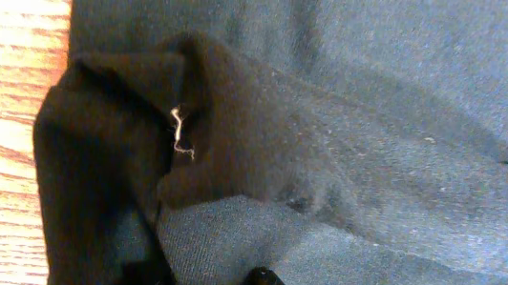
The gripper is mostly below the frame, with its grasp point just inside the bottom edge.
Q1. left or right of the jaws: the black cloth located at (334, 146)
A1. Right.

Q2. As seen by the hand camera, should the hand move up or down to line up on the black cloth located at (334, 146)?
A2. Up.

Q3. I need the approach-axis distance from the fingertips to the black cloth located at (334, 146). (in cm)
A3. 2.9 centimeters.

